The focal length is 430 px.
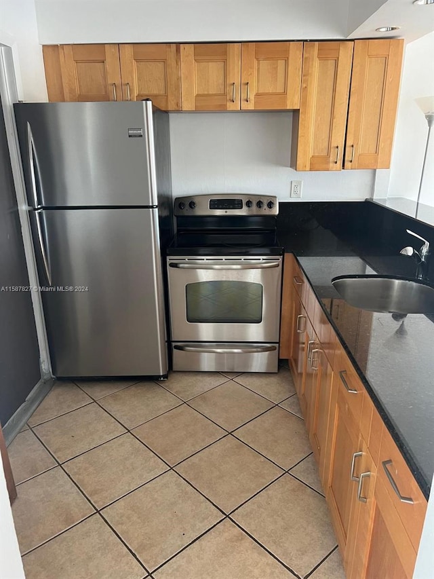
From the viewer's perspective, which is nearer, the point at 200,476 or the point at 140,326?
the point at 200,476

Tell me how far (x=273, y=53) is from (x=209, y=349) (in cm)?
181

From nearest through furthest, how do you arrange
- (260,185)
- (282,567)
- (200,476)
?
1. (282,567)
2. (200,476)
3. (260,185)

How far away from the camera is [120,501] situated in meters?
1.87

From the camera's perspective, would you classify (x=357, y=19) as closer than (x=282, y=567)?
No

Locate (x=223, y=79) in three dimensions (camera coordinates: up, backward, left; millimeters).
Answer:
(1237, -2518, -38)

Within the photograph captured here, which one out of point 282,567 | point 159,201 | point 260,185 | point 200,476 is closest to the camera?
point 282,567

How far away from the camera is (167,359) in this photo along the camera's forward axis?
9.33 ft

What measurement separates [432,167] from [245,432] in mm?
2030

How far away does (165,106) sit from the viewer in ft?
8.45

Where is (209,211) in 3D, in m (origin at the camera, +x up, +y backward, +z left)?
(0.53, -2.92, 0.05)

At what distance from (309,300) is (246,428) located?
0.79 meters

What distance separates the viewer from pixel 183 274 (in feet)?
8.64

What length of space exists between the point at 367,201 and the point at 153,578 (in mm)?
2512

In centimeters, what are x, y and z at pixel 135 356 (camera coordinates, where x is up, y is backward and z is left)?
(-42, -270, 51)

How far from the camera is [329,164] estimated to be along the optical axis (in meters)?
2.63

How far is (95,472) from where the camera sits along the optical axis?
6.68 ft

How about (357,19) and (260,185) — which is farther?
(260,185)

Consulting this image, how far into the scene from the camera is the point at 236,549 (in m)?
1.65

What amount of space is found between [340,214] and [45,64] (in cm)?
211

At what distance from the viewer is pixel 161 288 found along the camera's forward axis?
8.53 feet

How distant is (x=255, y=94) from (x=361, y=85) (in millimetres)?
617

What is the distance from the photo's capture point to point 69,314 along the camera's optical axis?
2.60m
